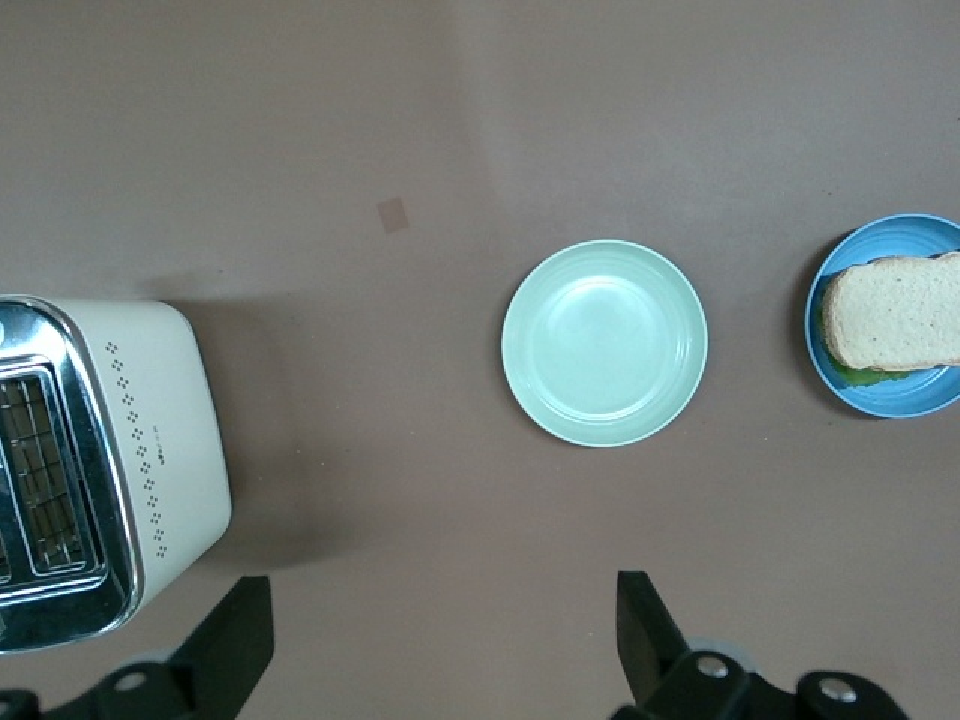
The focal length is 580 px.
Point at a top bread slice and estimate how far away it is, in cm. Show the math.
Position in the image: (891, 308)
Endpoints: (891, 257), (891, 369)
Size in pixels = 369 - 257 = 112 px
Actual size: about 10.3 cm
Depth = focal length * actual size / size in pixels = 580 * 10.3 / 112 = 53.3 cm
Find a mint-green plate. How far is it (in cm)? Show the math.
Position in the image: (605, 323)
Endpoints: (501, 343), (707, 343)
Size in pixels = 707 - 501 = 206 px
Actual size: about 20.2 cm
Depth = focal length * actual size / size in pixels = 580 * 20.2 / 206 = 56.9 cm
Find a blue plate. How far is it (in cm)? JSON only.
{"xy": [921, 236], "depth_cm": 57.1}
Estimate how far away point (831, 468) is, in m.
0.60
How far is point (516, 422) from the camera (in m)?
0.59
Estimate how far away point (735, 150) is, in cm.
56.9
